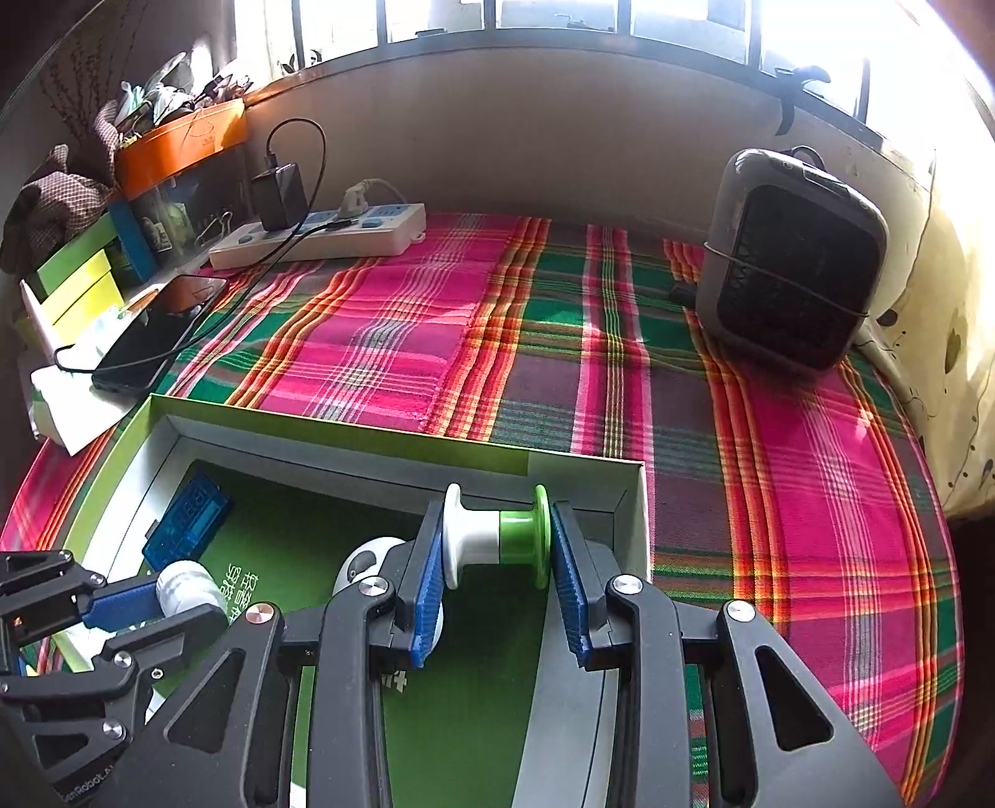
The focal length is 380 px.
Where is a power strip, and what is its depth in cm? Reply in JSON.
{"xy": [388, 228], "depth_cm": 28.4}
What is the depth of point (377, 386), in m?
0.193
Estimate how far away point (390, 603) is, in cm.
7.4
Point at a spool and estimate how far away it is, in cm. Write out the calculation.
Location: (474, 537)
Endpoints: (443, 536), (550, 536)
Size in the image = 550 - 443 = 107 px
True size: about 3.0 cm
Distance = focal length * true size / size in the image = 380 * 3.0 / 107 = 10.7 cm
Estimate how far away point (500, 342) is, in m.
0.215
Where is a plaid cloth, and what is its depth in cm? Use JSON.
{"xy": [793, 500], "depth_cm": 14.1}
